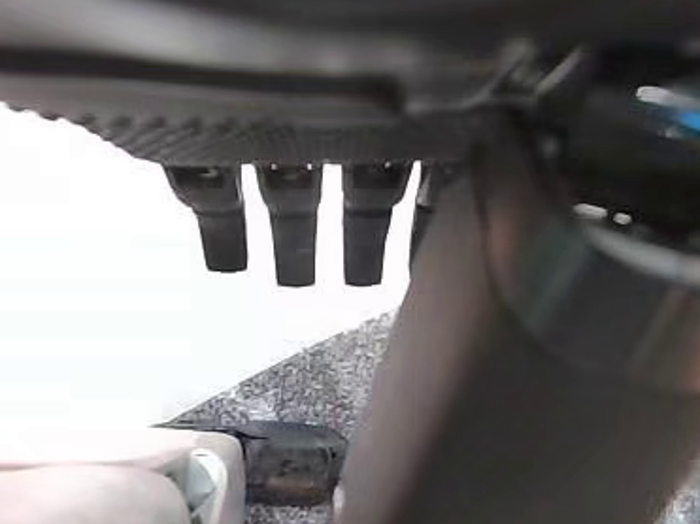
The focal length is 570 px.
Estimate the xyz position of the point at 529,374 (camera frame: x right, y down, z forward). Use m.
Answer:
(0.016, 0.010, 0.051)

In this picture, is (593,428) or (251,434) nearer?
(593,428)

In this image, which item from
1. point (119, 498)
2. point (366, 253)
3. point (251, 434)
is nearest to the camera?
point (119, 498)

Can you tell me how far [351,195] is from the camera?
0.530 ft

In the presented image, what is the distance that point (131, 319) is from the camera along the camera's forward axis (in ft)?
1.722

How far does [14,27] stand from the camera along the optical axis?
0.054 metres

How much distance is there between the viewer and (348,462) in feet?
0.261

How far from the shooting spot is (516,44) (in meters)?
0.055

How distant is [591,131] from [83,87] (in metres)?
0.050

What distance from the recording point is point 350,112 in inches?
2.42

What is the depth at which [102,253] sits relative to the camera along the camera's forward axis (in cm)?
54.1

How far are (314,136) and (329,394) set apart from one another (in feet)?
1.565

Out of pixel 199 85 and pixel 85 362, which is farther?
pixel 85 362

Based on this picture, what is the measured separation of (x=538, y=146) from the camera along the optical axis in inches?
2.16

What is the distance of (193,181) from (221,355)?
415 millimetres

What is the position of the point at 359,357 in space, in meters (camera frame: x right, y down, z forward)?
(0.009, 0.094, 0.543)

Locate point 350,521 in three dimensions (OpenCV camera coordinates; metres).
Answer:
(0.000, 0.035, 0.074)

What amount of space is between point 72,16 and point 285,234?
0.131 m

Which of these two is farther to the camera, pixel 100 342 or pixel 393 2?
pixel 100 342

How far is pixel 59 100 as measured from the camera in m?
0.061

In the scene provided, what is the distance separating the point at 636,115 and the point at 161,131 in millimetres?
53

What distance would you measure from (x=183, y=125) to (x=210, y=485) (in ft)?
0.597

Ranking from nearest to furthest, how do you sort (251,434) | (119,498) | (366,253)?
(119,498) → (366,253) → (251,434)
